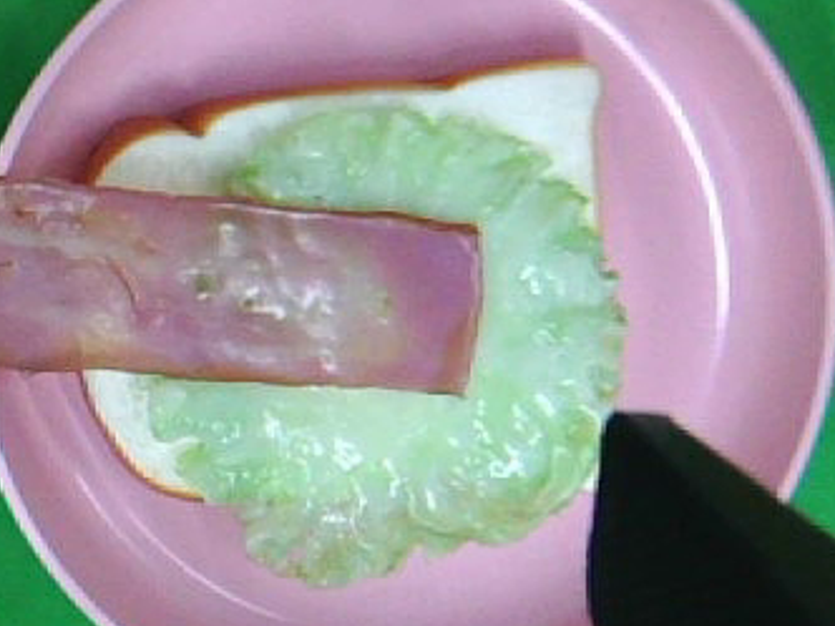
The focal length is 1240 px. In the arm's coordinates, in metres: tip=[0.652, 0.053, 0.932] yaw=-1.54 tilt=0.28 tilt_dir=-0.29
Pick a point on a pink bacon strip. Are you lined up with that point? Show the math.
Pink bacon strip: at (69, 275)
Going straight down, the gripper lands at: (181, 252)
Gap right in the image ≈ -0.025 m
Gap up in the image ≈ -0.005 m
Image right, in the arm's axes = (cos(yaw), sin(yaw)) = (cos(-1.54), sin(-1.54)) = (0.031, -1.000)
Image up, in the arm's axes = (-sin(yaw), cos(yaw)) = (1.000, 0.031)
Move = gap right × image right + gap up × image up = -0.025 × (0.031, -1.000) + (-0.005) × (1.000, 0.031) = (-0.006, 0.025) m
Target = tip + move = (0.652, 0.053) + (-0.006, 0.025) = (0.646, 0.078) m
Length of the move = √((-0.006)² + 0.025²) = 0.026 m
Lined up (within 0.02 m)? 0.026 ≥ 0.02, so no
